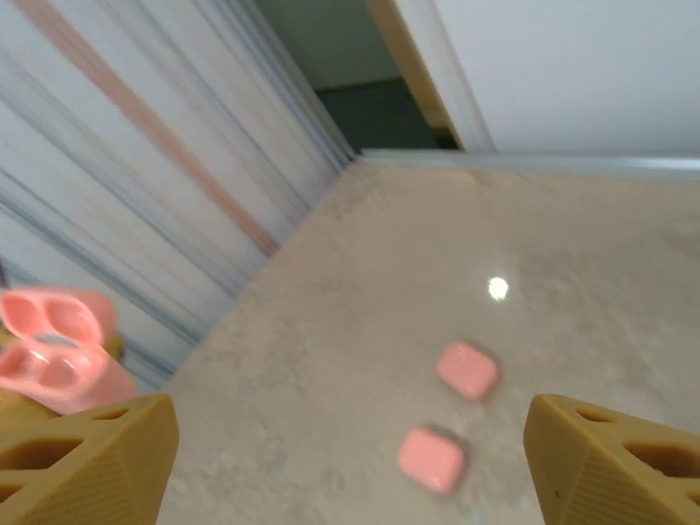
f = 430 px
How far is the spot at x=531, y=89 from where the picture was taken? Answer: 60.2 cm.
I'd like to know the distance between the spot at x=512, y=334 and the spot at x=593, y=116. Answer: 34.2 cm.
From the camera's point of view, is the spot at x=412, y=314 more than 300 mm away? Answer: Yes.
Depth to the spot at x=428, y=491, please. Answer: 38.7 cm.
